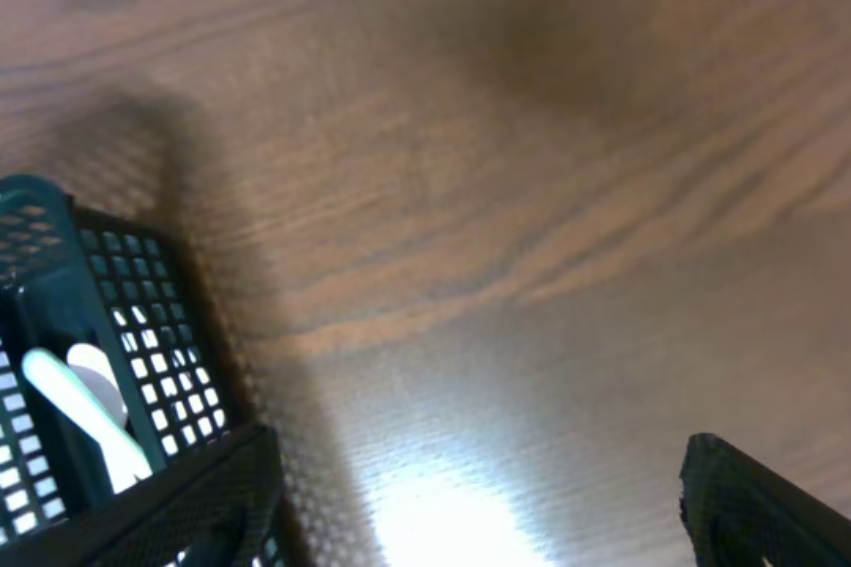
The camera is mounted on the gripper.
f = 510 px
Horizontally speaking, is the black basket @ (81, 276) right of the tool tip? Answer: No.
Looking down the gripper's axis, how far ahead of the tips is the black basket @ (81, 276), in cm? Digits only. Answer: 11.6
